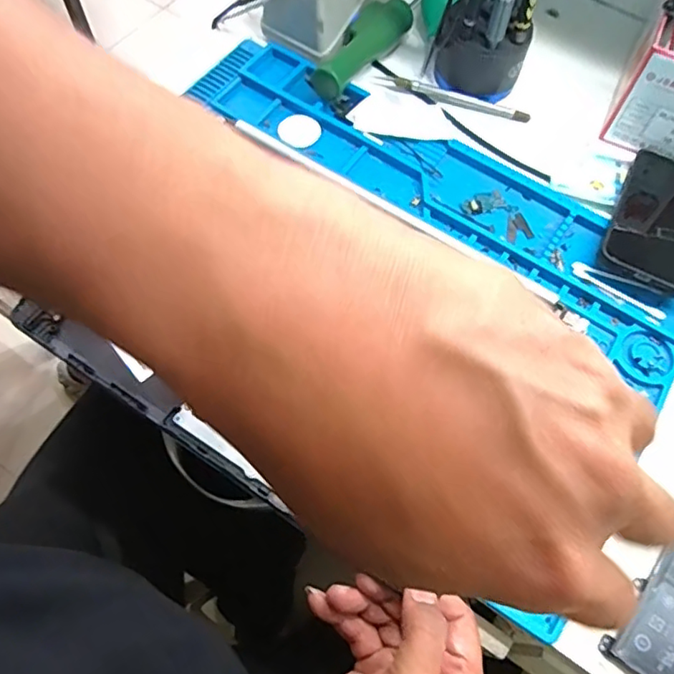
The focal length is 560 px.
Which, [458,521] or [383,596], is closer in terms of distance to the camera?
[458,521]

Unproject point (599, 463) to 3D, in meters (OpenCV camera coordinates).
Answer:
(0.059, 0.028, 0.123)

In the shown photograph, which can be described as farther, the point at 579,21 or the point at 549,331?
the point at 579,21

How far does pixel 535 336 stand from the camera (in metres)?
0.130

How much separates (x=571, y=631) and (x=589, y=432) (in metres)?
0.289

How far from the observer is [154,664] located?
31.1cm

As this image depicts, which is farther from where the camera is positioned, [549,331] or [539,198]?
[539,198]

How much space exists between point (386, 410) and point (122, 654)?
272mm

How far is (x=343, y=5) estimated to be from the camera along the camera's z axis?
0.522m

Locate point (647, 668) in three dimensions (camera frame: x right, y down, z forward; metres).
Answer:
(0.186, 0.199, 0.322)

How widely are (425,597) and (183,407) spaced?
0.642ft

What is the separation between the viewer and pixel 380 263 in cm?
12.0

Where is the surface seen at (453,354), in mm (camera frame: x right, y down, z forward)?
(25, 4, 117)

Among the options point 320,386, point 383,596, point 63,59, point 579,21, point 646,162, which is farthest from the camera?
point 579,21

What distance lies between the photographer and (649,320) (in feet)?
1.447

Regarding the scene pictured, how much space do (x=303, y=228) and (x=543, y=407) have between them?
0.065 metres

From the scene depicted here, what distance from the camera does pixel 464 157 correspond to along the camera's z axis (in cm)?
50.5

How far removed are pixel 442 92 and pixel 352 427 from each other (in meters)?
0.496

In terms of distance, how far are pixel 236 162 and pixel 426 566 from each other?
0.098 meters

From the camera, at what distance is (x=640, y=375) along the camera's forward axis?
414mm

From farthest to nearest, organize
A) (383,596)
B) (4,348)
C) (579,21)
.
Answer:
1. (4,348)
2. (579,21)
3. (383,596)

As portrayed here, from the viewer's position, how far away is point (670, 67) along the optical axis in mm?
452

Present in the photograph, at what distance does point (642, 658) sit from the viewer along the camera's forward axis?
324mm
